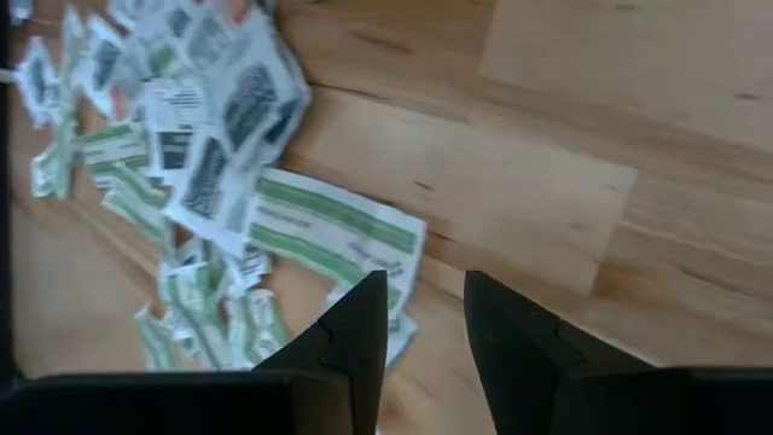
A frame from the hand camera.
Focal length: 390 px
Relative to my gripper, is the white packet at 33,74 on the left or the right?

left

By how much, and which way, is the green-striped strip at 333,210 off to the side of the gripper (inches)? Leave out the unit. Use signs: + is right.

-1.3

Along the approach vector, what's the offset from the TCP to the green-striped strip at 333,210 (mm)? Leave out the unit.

44

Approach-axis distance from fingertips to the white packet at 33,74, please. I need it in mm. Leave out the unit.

239

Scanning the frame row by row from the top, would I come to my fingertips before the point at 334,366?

yes

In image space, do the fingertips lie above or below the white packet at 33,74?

below

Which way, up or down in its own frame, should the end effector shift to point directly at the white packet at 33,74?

up

